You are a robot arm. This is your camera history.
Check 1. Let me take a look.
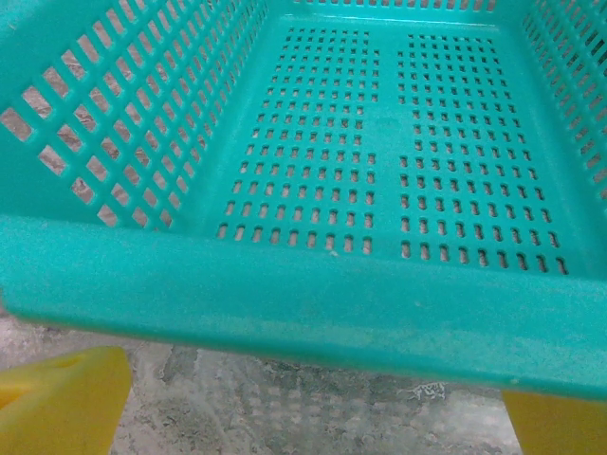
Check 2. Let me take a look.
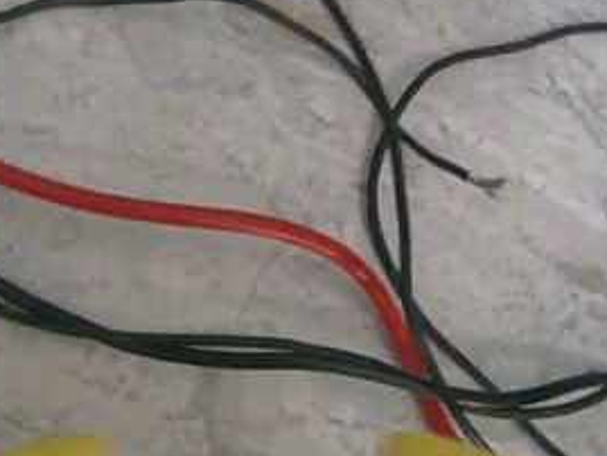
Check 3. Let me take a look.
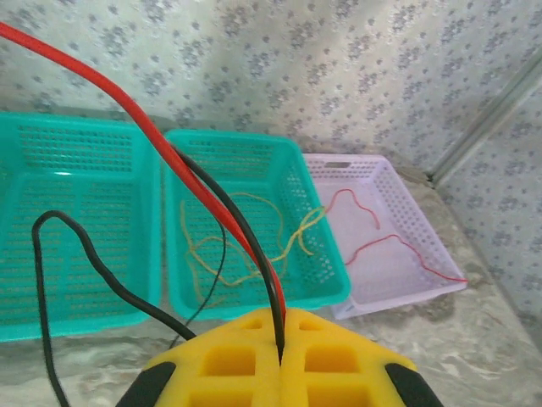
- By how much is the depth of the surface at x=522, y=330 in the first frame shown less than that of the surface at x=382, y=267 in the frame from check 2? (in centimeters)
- 9.9 cm
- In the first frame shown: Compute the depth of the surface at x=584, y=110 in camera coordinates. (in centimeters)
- 20.2 cm
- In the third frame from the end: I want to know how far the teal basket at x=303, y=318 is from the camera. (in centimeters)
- 5.9 cm
